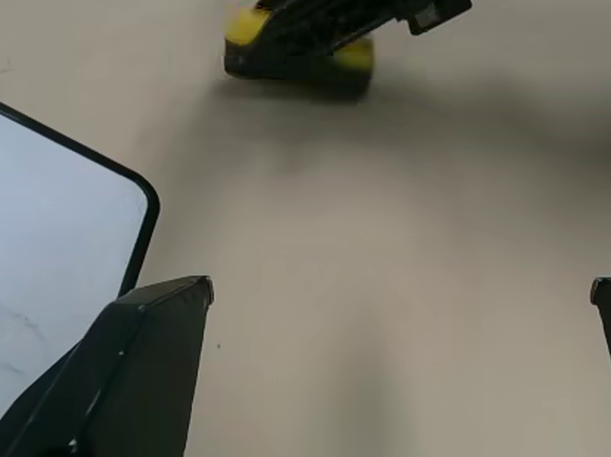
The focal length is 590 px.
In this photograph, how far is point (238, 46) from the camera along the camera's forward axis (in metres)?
0.27

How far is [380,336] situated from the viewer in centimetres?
21.7

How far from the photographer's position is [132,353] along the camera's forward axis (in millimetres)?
70

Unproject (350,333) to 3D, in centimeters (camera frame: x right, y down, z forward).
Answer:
(1.7, 4.0, 21.9)

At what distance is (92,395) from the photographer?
0.06 metres

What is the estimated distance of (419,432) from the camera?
192mm

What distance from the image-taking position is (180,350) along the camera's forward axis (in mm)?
88

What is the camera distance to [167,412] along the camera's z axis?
0.08 m

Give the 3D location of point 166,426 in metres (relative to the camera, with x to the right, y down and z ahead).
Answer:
(-0.019, 0.027, 0.080)

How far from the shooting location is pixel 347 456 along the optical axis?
188 millimetres

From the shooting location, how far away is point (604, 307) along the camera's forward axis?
0.315 feet

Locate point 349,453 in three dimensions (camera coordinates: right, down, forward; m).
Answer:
(0.014, 0.074, 0.189)
